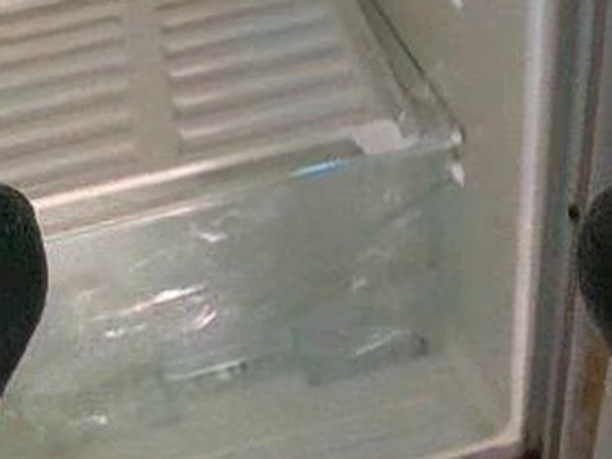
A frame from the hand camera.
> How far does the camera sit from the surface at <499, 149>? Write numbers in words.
fifty centimetres
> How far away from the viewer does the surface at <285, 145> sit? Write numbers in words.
fifty-three centimetres
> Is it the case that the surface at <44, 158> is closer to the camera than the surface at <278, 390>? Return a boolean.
true
